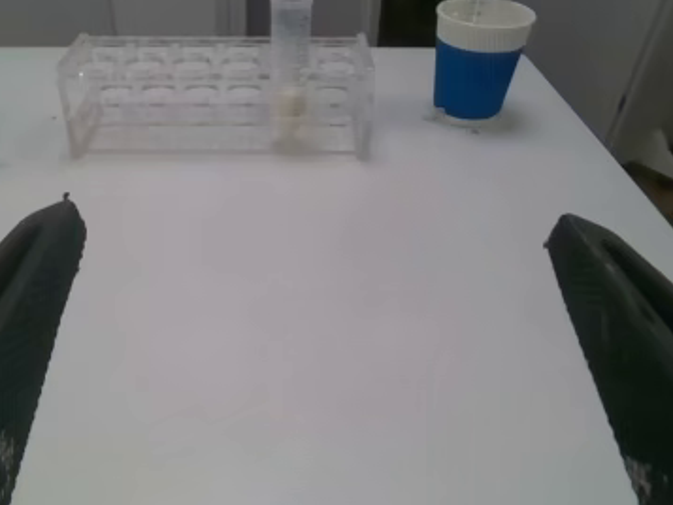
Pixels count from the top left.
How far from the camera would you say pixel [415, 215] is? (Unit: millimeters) 433 millimeters.
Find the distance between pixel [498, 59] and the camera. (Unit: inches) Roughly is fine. 20 inches.
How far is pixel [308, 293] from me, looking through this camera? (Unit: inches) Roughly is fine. 14 inches.
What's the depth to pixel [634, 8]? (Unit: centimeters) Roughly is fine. 150 centimeters.
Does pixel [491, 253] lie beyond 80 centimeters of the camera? No.
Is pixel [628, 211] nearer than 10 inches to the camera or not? No.
